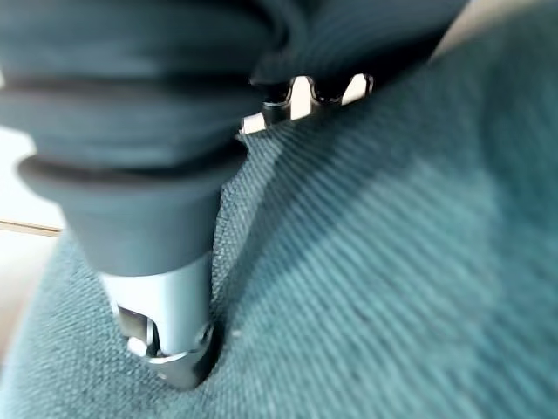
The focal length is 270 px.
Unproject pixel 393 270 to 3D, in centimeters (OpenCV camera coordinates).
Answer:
(2.9, 1.1, 6.3)

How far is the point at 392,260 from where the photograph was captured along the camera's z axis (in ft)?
0.210

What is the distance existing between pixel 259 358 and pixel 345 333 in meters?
0.026

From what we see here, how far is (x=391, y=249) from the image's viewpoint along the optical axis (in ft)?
0.213

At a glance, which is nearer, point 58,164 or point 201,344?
point 58,164

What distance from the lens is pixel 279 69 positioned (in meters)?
0.073

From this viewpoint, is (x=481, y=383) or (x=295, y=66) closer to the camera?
(x=481, y=383)

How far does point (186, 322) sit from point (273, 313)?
0.024 m

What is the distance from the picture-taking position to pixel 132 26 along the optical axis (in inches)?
1.50

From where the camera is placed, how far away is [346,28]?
60 millimetres

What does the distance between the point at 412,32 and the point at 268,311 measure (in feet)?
0.255

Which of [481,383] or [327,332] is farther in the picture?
[327,332]

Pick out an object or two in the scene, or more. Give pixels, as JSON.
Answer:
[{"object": "cushion", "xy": [392, 261]}]

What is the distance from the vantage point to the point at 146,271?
2.49 inches

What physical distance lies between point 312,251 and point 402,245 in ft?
0.074

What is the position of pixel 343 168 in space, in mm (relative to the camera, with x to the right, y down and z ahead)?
(22, -15, 77)

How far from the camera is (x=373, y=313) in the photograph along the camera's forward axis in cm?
6.3

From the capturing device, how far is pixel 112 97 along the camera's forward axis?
0.043 metres
